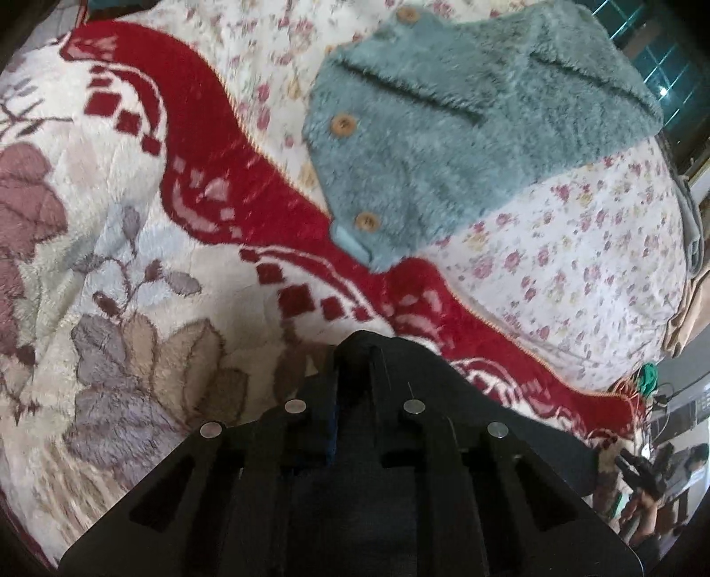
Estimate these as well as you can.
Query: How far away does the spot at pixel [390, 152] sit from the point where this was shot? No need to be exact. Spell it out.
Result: twenty-six centimetres
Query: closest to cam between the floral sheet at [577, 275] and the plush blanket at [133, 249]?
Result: the plush blanket
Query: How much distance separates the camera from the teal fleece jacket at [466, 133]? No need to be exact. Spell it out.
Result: twenty-five centimetres
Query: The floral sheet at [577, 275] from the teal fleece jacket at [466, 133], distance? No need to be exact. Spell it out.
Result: thirty-one centimetres
